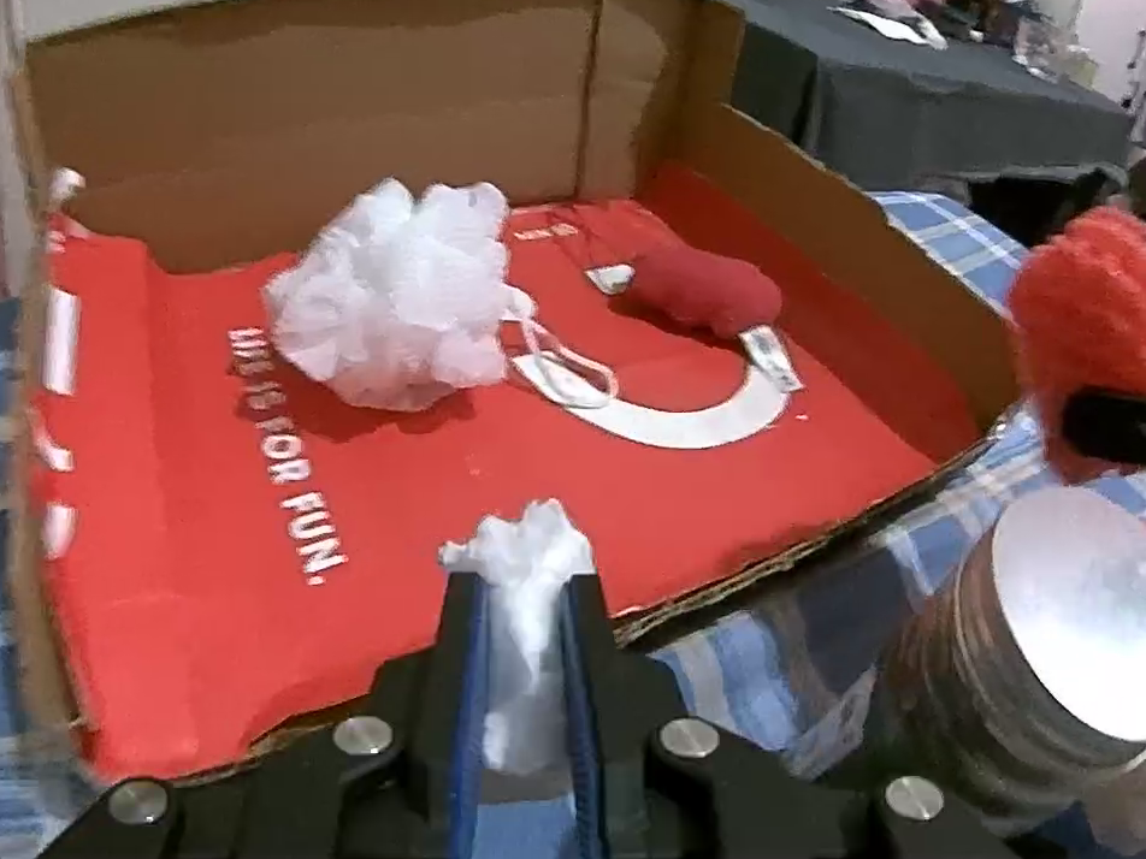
A card covers exactly one half of the image, left or right. Which half must it be if the part of the cardboard box seen at (222, 131) is hidden? Answer in JSON.
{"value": "left"}
Between the red soft ball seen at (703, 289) and the metal lid, which has the larger pixel column number, counting from the image's left edge: the metal lid or the red soft ball? Answer in JSON.
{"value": "the metal lid"}
With y measured upward from the image's bottom edge, is the y of the red soft ball greater than the y of the metal lid? Answer in JSON.
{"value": "yes"}
Listing them right to left as the camera sees them, which should I name first, the red soft ball or the metal lid? Answer in JSON.
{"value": "the metal lid"}
